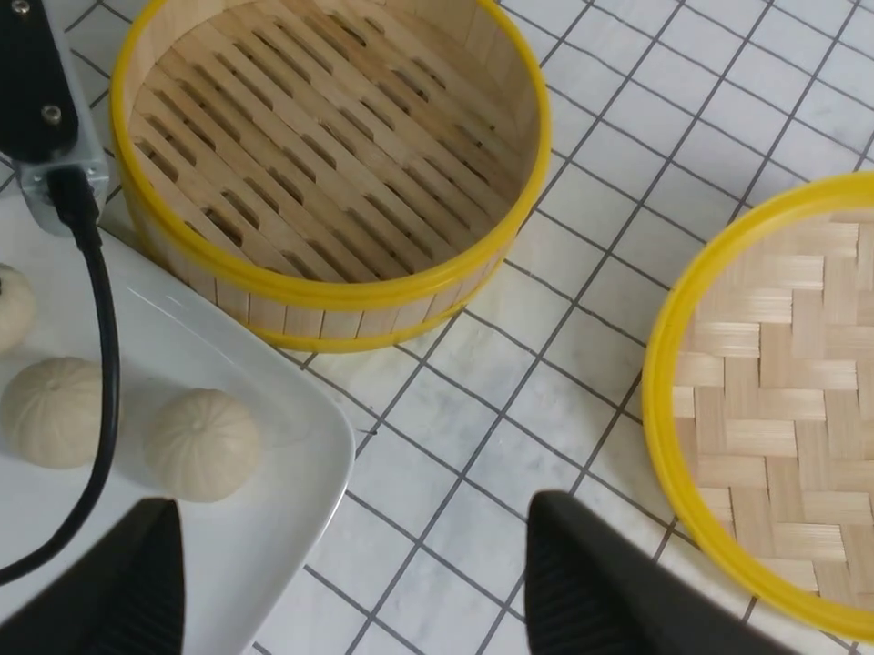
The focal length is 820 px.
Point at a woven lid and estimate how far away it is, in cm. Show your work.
Location: (766, 381)
Opposite edges: (762, 205), (762, 599)
Span in pixels = 599 - 205 = 394 px
Physical span ≈ 18.4 cm
Depth = focal length × physical span / span in pixels = 820 × 18.4 / 394 = 38.3 cm
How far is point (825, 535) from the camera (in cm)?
39.1
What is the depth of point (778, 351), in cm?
40.4
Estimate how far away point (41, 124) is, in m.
0.265
